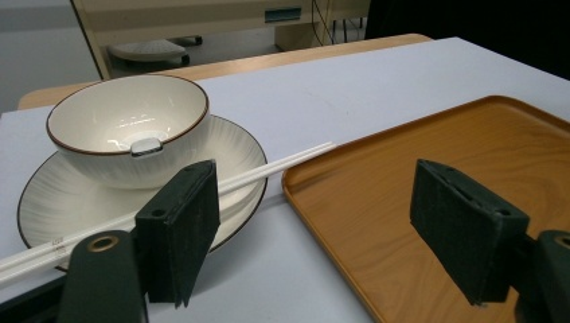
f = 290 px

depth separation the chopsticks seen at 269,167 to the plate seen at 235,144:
45 millimetres.
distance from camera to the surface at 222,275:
203 millimetres.
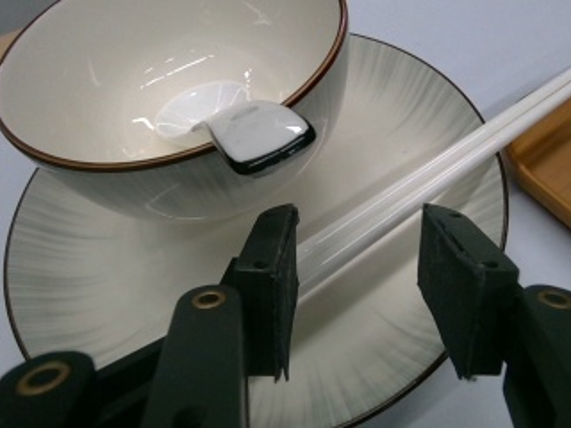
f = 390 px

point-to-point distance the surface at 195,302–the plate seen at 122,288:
99 millimetres.
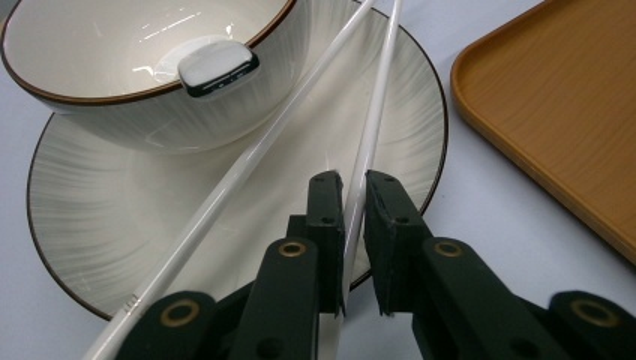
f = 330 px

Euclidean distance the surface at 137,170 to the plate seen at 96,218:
30 millimetres.
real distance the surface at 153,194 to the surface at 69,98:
67 millimetres.
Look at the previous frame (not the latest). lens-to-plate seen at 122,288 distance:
155 millimetres.
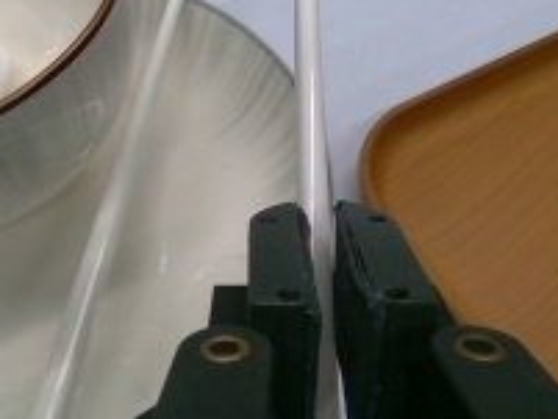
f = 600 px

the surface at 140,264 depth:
170 millimetres.
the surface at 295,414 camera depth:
77 millimetres.
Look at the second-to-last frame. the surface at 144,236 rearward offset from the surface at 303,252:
74 millimetres.
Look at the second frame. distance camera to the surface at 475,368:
70 millimetres.
